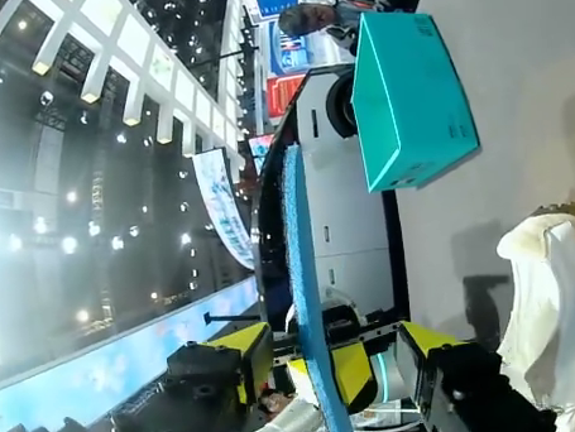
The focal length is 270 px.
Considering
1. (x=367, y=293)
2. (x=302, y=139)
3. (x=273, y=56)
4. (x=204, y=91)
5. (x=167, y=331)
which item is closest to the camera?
(x=367, y=293)

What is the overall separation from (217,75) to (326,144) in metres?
6.417

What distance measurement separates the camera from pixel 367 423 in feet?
4.124

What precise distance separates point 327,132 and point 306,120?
10.57 inches

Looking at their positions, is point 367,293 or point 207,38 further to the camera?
point 207,38

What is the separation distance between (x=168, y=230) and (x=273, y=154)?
4.504 m

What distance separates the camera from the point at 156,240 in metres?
5.831

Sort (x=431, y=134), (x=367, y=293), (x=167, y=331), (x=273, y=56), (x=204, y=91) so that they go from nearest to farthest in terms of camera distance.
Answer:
1. (x=431, y=134)
2. (x=367, y=293)
3. (x=167, y=331)
4. (x=273, y=56)
5. (x=204, y=91)

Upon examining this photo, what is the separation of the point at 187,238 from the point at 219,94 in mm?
4265

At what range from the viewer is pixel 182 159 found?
6.793 m

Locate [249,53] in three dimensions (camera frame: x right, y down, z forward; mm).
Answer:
(-1381, -5029, 7237)

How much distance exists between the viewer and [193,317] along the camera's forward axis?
6190mm

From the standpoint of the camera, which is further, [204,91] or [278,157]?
[204,91]

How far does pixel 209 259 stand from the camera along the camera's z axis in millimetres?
7045

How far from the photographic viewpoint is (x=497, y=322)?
0.311m

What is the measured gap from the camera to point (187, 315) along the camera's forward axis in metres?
6.051

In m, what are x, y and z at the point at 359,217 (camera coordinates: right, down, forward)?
(0.718, 0.016, 2.618)

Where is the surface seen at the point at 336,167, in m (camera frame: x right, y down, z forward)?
(0.495, -0.502, 2.685)

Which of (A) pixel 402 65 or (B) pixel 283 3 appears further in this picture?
(B) pixel 283 3

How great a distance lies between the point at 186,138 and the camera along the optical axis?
6.849 m

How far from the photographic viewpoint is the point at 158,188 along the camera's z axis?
6069 millimetres

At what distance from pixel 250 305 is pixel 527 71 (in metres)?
7.438

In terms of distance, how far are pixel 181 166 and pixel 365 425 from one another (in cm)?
693.0
